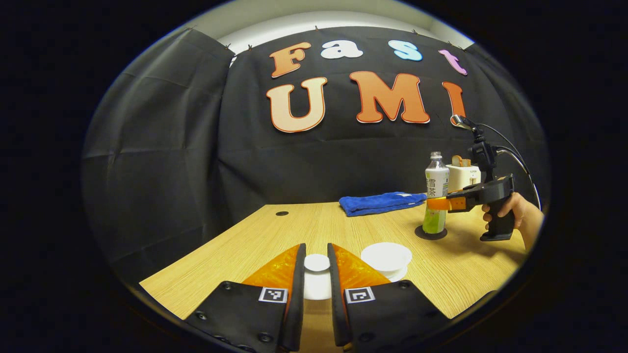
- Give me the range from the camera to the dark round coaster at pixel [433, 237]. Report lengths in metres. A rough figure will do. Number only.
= 0.30
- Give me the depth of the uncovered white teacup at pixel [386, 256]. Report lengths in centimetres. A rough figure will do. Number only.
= 21
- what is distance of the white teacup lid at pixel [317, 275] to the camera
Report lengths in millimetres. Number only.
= 97
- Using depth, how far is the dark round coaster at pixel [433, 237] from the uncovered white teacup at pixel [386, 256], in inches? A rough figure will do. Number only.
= 9
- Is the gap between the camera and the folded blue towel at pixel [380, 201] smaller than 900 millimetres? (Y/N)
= Y
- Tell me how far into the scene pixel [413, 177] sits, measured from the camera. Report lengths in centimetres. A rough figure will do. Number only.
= 64
